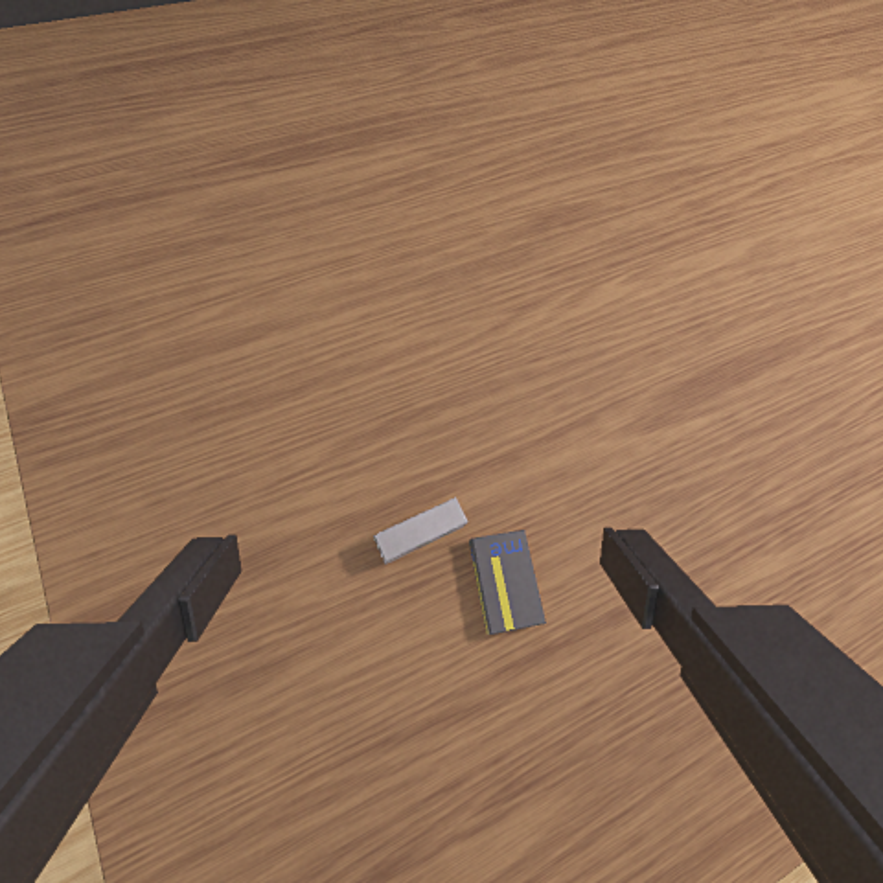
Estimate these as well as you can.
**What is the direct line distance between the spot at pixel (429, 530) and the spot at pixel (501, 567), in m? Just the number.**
0.050

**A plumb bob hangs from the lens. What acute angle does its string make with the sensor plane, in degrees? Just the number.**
70

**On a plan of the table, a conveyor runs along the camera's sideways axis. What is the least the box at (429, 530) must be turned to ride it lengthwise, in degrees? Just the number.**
26

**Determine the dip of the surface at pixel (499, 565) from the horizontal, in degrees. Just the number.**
0

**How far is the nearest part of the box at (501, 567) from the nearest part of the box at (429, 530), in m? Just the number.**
0.009

